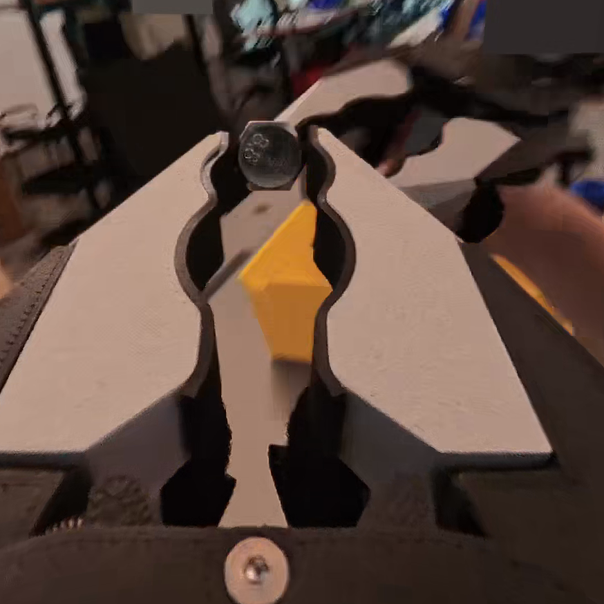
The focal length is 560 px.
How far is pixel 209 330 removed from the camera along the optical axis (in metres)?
0.082

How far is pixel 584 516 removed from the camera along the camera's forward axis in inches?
2.59

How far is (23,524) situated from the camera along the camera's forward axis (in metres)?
0.062

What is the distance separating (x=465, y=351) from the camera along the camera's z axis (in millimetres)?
80

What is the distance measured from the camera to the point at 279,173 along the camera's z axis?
13.1 centimetres

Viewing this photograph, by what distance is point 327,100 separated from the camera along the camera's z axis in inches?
8.35

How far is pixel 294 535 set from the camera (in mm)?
59
